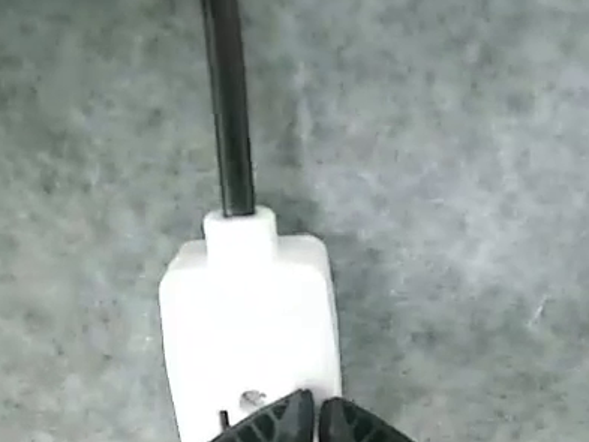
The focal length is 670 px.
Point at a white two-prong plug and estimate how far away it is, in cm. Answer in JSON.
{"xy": [248, 298], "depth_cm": 11.3}
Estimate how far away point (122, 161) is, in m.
0.119
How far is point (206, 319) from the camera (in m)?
0.114
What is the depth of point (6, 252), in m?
0.128
